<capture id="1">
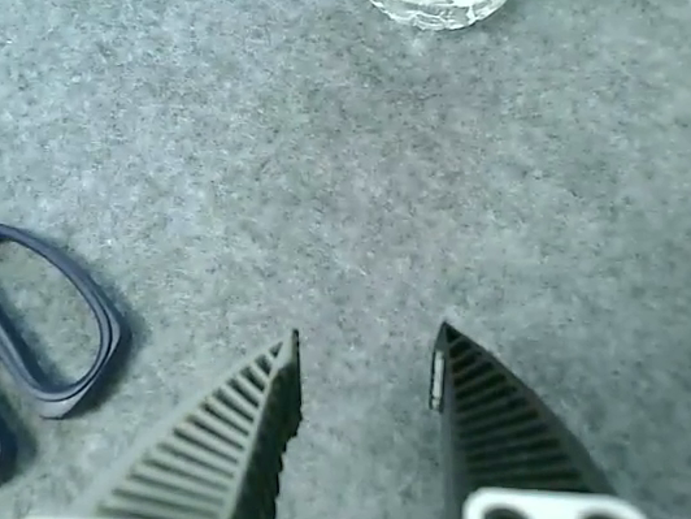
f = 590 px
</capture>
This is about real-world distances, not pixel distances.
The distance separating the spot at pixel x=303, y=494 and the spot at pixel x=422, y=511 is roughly 3.2 cm.
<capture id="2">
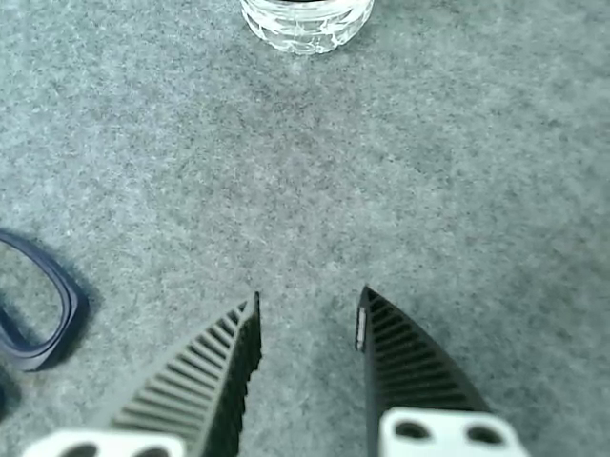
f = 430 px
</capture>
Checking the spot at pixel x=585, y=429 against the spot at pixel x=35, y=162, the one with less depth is the spot at pixel x=585, y=429.
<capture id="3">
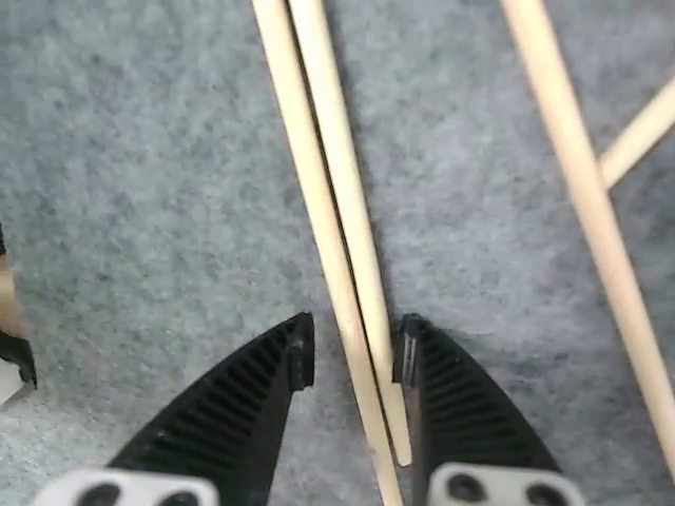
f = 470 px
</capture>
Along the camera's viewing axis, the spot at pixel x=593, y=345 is 11.1 cm out.
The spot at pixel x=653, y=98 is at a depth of 8.5 cm.
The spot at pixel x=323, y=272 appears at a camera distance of 11.9 cm.
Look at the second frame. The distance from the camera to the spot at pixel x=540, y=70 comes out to 17.6 cm.
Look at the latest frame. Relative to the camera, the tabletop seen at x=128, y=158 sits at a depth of 11.7 cm.
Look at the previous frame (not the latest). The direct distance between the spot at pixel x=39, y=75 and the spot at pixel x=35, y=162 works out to 4.2 cm.
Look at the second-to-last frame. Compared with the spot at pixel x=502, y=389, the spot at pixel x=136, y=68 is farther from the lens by 4.0 cm.
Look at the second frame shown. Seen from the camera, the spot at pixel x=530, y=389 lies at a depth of 14.8 cm.
